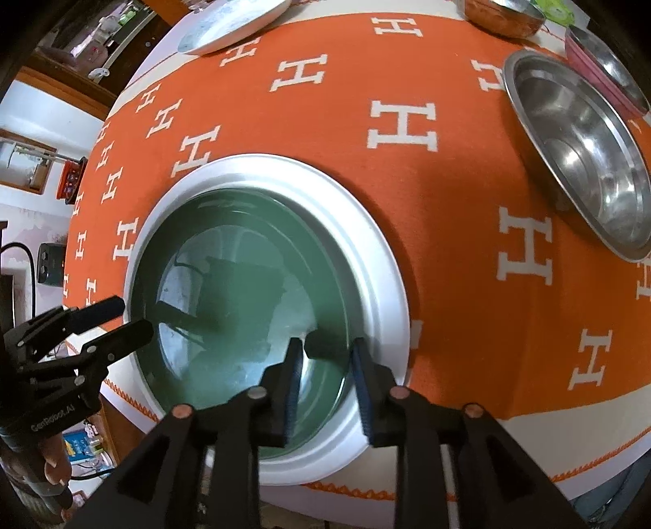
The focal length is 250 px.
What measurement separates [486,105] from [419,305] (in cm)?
15.7

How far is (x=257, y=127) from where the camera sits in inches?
6.34

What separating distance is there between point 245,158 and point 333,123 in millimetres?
64

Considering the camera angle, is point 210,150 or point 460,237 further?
point 210,150

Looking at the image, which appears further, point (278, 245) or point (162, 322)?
point (162, 322)

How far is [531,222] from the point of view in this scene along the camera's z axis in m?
0.112

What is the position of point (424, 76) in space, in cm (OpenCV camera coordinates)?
(7.5, -15.6, 13.1)

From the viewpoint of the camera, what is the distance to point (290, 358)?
0.327ft

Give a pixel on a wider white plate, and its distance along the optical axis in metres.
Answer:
(378,252), 0.117 metres

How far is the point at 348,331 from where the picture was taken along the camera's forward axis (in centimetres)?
11.7

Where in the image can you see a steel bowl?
(582, 150)

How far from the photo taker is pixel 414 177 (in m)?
0.132

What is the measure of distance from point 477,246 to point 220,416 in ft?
0.480

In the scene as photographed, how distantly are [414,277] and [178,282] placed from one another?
159 mm

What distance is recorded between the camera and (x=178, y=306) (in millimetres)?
158

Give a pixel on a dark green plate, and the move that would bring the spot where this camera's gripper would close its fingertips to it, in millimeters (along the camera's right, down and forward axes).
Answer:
[243,293], offset (-51, -29, 14)

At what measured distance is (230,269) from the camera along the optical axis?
0.146 metres

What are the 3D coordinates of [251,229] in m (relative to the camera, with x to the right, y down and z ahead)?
(-0.045, -0.030, 0.141)

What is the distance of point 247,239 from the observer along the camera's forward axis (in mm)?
142

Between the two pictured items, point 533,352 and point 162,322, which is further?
point 162,322
